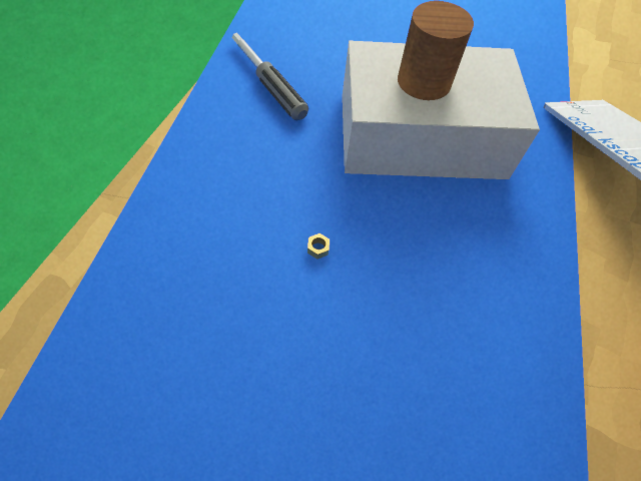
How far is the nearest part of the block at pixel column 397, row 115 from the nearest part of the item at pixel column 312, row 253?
5.7 centimeters
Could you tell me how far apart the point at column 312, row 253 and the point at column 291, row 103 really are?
11.9 centimeters
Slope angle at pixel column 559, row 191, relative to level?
0 degrees
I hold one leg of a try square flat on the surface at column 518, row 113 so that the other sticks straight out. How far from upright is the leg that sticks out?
0 degrees
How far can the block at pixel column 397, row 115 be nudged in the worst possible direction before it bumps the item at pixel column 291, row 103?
2.6 centimeters
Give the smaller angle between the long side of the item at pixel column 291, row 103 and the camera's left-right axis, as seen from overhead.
57 degrees
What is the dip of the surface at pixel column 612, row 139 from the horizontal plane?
22 degrees
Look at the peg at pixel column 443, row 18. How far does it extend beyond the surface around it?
4.4 centimeters
